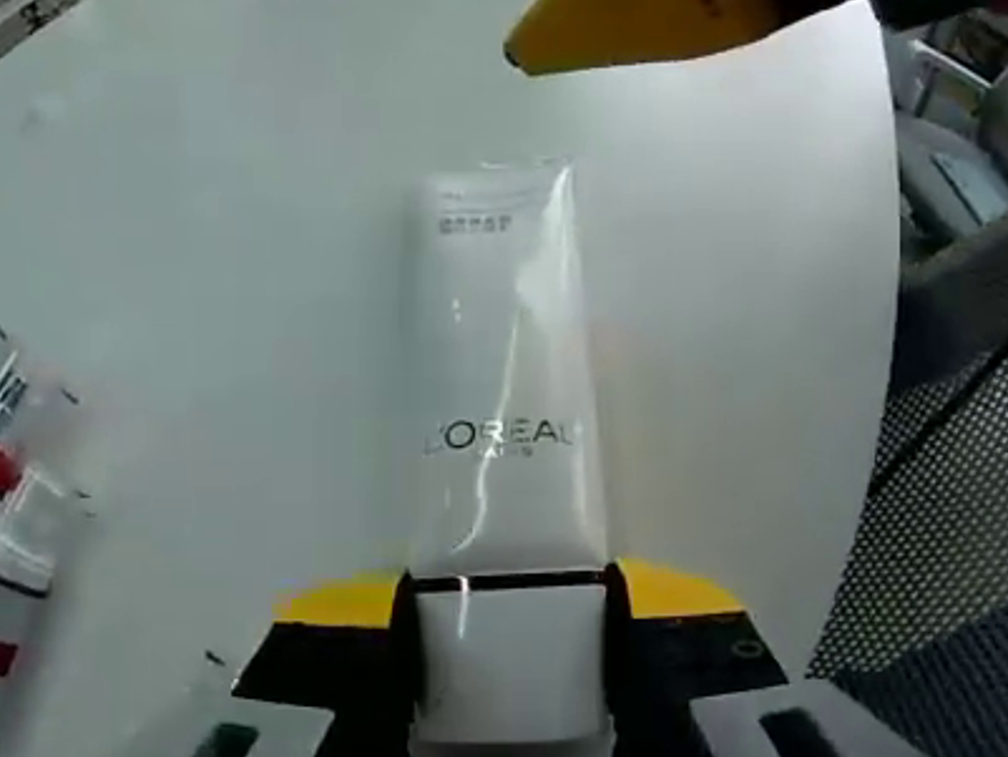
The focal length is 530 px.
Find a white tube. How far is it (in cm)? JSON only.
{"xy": [509, 484], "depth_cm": 11.6}
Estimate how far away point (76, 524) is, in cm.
12.4
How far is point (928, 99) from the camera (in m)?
1.249
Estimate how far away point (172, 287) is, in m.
0.179
